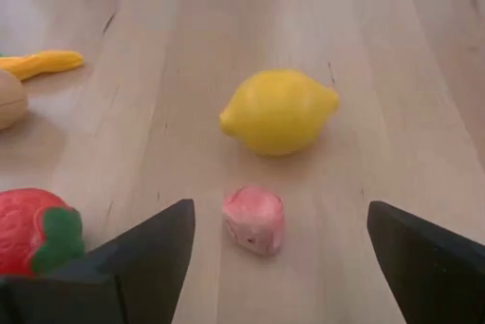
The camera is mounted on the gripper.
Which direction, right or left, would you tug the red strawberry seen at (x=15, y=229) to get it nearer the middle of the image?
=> Right.
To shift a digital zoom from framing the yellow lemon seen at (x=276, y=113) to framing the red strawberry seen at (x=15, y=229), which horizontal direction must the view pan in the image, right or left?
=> Left.
